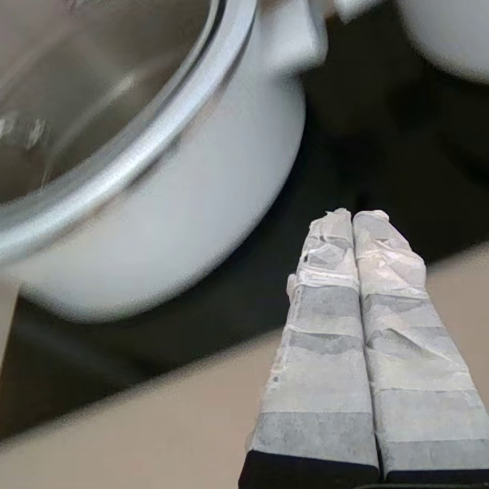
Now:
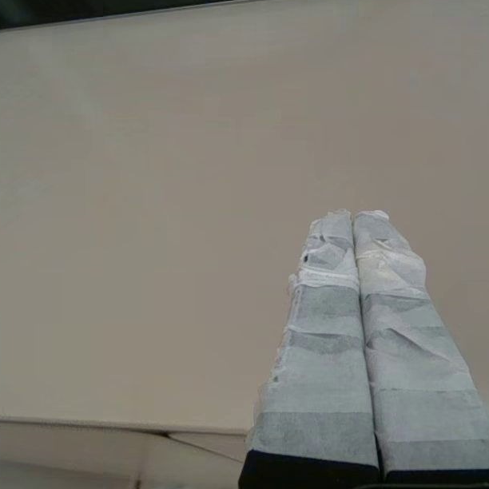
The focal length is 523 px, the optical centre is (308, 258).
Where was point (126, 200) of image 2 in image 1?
out of view
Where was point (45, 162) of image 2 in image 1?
out of view
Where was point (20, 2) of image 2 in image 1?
[50, 392]
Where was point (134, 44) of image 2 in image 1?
[157, 418]
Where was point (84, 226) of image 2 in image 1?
out of view
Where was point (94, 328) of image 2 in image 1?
out of view
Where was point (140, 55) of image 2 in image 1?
[164, 430]
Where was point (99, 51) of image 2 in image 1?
[128, 433]
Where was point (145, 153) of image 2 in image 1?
out of view
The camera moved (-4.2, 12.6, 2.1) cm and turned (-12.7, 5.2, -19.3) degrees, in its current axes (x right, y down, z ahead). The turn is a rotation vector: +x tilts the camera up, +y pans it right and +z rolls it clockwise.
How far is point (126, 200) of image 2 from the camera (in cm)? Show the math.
Match in image 1: out of view, so can't triangulate
Depth ~ 28.7 cm
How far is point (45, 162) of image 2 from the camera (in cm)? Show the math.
Match in image 1: out of view, so can't triangulate
Depth ~ 31.1 cm
